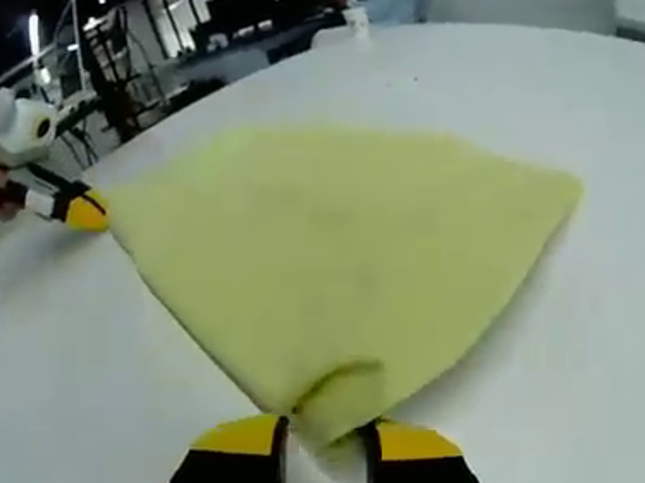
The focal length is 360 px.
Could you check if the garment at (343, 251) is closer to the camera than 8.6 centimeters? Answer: no
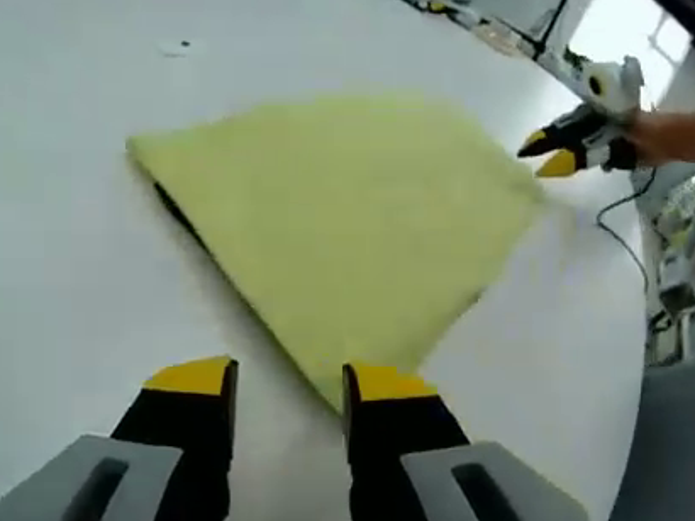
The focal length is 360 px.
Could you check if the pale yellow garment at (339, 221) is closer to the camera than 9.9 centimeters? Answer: no
